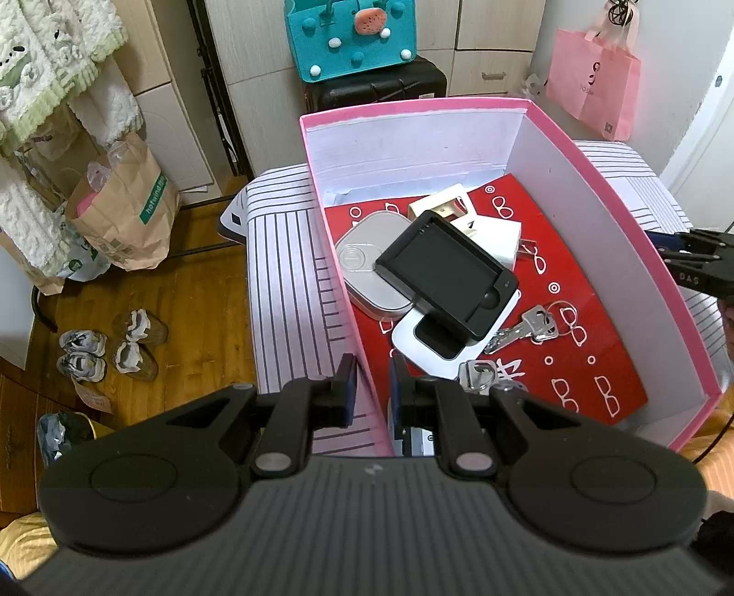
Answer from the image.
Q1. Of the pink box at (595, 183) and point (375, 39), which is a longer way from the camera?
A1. I think point (375, 39).

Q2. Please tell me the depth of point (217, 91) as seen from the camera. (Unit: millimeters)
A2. The depth is 975 mm.

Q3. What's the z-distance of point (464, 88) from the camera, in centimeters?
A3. 105.4 cm.

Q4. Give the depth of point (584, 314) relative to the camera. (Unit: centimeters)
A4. That's 23.8 cm.

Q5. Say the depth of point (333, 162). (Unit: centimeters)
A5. Point (333, 162) sits about 27.4 cm away.

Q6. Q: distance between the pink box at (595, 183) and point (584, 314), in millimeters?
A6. Roughly 105 mm.

